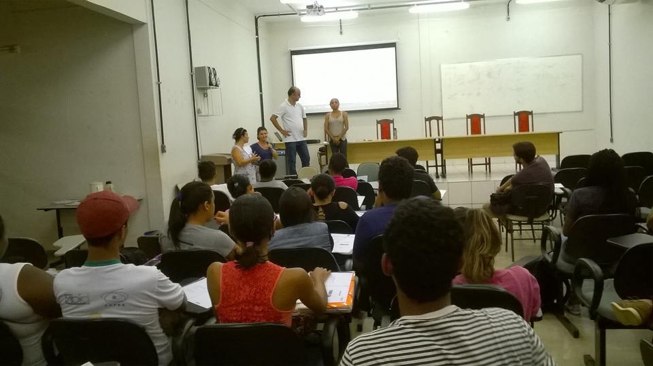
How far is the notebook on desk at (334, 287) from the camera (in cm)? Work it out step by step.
Opposite edges: (296, 301), (353, 301)
Real span ≈ 23.0 cm
Span in pixels = 353 − 296 = 57 px
Focal length ≈ 490 px
Depth = focal length × real span ÷ span in pixels = 490 × 23.0 ÷ 57 = 197.7 cm
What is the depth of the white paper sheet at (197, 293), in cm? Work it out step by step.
Opposite edges: (197, 280), (208, 308)
Real span ≈ 13.2 cm
Span in pixels = √((208 − 197)² + (308 − 280)²) = 30 px
Depth = focal length × real span ÷ span in pixels = 490 × 13.2 ÷ 30 = 215.6 cm
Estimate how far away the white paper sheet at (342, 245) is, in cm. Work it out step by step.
Opposite edges: (331, 235), (355, 235)
Real span ≈ 13.7 cm
Span in pixels = 355 − 331 = 24 px
Depth = focal length × real span ÷ span in pixels = 490 × 13.7 ÷ 24 = 279.7 cm
